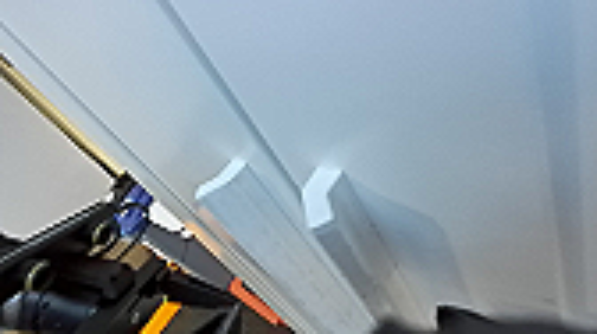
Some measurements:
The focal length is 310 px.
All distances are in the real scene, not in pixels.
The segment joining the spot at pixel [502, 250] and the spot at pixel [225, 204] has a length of 13.1 cm.
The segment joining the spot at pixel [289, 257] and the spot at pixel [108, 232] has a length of 18.1 cm.
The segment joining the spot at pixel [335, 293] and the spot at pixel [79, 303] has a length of 20.6 cm.
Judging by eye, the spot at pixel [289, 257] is 20.5 cm from the camera.
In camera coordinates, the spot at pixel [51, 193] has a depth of 171.8 cm.
